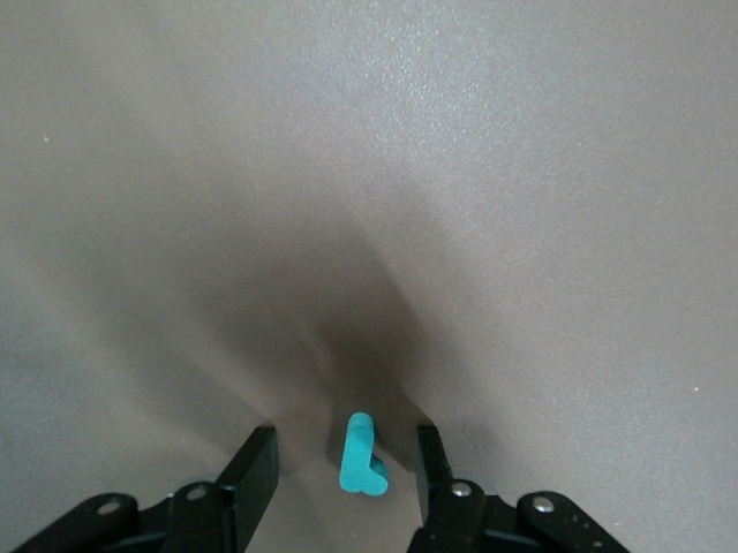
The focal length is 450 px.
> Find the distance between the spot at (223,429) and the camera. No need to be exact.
About 6 inches.
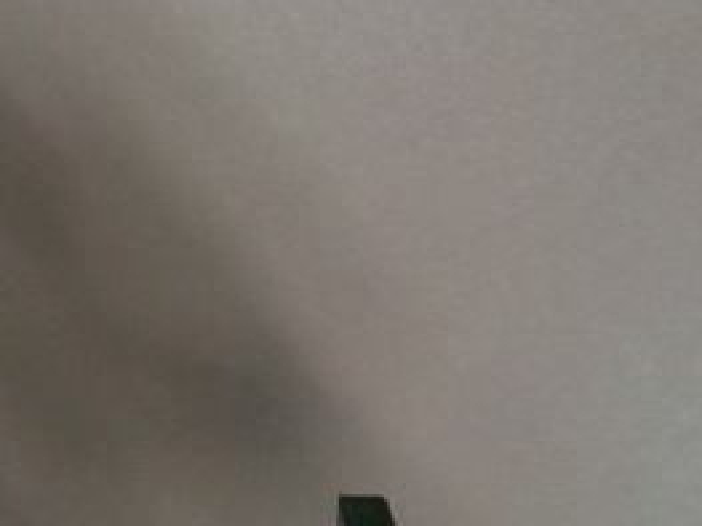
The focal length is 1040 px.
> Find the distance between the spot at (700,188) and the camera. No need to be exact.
About 9 inches.
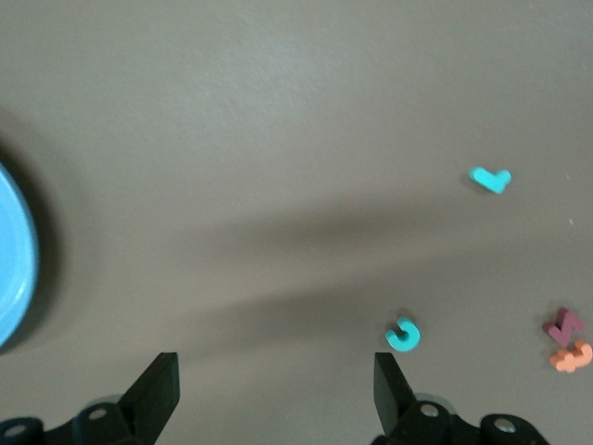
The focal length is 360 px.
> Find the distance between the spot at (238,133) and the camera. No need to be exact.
About 10 inches.
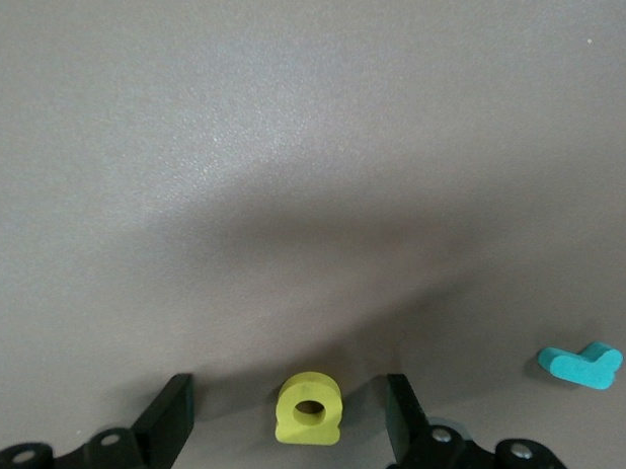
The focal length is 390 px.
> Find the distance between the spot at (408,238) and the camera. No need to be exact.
About 6 inches.
